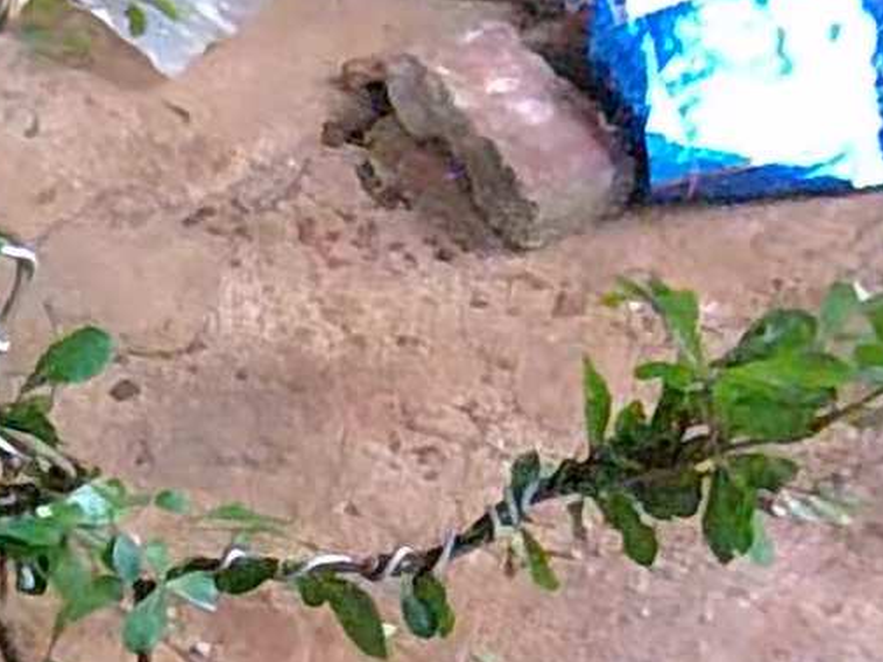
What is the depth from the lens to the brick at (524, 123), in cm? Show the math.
Opposite edges: (436, 45), (595, 227)
Real size across the line of sight ≈ 18.7 cm
Apparent size = √((595 - 436)² + (227 - 45)²) = 242 px
Focal length ≈ 1240 px
Distance = focal length · real size / apparent size = 1240 · 18.7 / 242 = 95.8 cm
